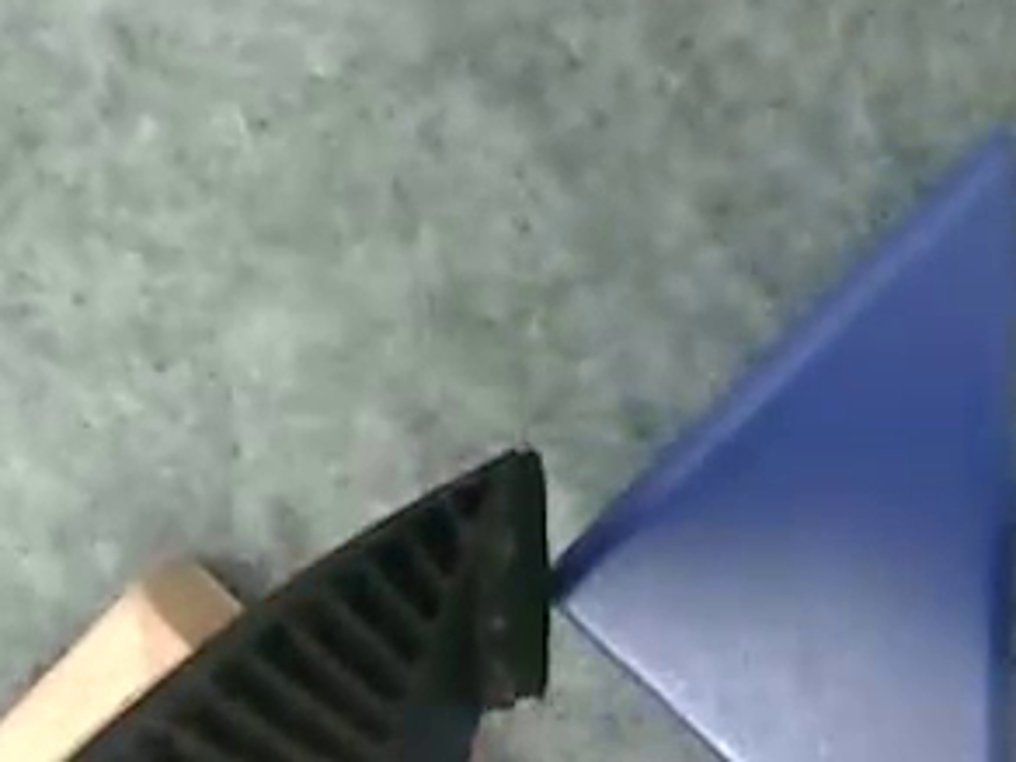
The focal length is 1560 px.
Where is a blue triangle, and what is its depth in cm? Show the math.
Position in the image: (802, 575)
Opposite edges: (562, 559), (1010, 569)
Span in the image = √((1010 - 562)² + (569 - 559)²) = 448 px
Real span ≈ 3.8 cm
Distance = focal length × real span / span in the image = 1560 × 3.8 / 448 = 13.2 cm
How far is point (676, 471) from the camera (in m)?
0.13
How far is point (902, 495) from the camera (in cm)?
12.9
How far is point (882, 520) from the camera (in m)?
0.13
